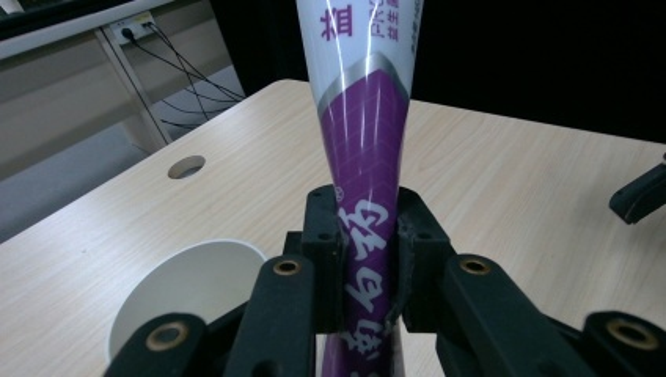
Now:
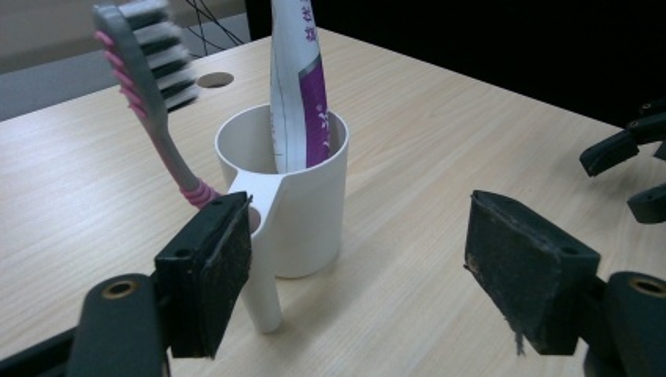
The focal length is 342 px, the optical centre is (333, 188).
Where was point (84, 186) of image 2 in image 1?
[37, 338]
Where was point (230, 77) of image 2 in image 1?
[202, 160]
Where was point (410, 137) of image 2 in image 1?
hidden
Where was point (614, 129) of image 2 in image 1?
[643, 145]
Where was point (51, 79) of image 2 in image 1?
[64, 164]
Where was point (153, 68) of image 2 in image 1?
moved
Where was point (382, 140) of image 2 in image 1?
hidden
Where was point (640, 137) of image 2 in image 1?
out of view
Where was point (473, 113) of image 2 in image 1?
[469, 156]
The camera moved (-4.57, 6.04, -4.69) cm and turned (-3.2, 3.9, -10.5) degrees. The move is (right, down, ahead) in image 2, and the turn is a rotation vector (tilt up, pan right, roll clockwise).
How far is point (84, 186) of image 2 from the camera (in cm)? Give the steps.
Match in image 1: (37, 338)
Lens distortion: small
Without the rotation = (37, 338) rotated by (3.2, -3.9, 10.5) degrees = (-22, 264)
Parallax in x = -22 - 84 = -106 px
Pixels from centre = -22 - 333 = -355 px
Depth = (focal length * move right - pixels from centre * move ahead) / parallax = (342 * (-4.57) - (-355) * (-4.69)) / (-106) = (-1562.94 - 1664.95) / (-106) = -3227.89 / (-106) = 30.5 cm
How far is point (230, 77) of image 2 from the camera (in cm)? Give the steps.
Match in image 1: (202, 160)
Lens distortion: small
Without the rotation = (202, 160) rotated by (3.2, -3.9, 10.5) degrees = (183, 113)
Parallax in x = 183 - 230 = -47 px
Pixels from centre = 183 - 333 = -150 px
Depth = (focal length * move right - pixels from centre * move ahead) / parallax = (342 * (-4.57) - (-150) * (-4.69)) / (-47) = (-1562.94 - 703.5) / (-47) = -2266.44 / (-47) = 48.2 cm
